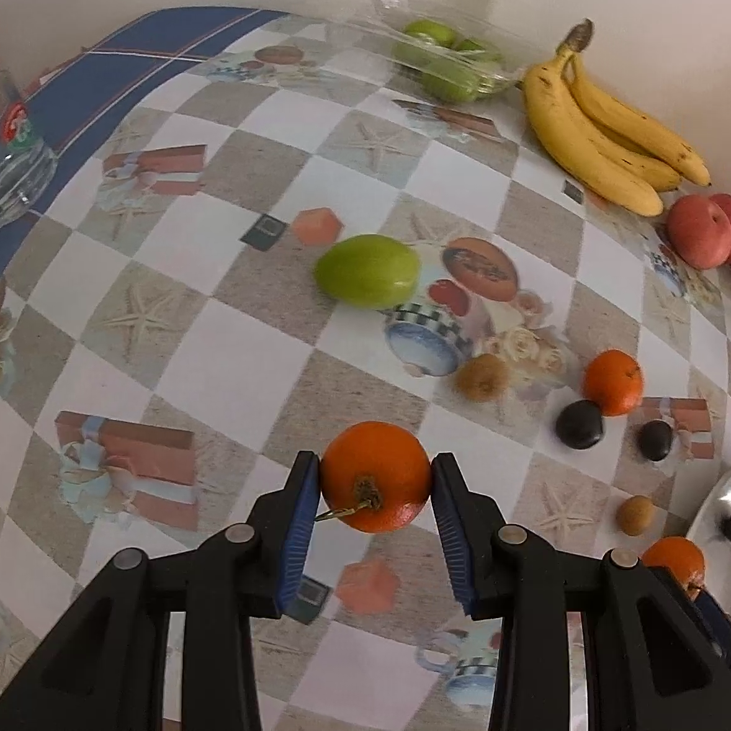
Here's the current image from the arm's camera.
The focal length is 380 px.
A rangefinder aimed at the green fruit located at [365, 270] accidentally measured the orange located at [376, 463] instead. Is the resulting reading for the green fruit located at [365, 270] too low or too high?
too low
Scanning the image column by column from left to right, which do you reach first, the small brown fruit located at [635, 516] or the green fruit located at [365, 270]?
the green fruit
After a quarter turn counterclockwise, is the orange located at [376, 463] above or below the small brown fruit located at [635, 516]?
below
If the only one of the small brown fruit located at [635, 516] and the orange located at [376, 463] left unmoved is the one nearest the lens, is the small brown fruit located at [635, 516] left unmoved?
no
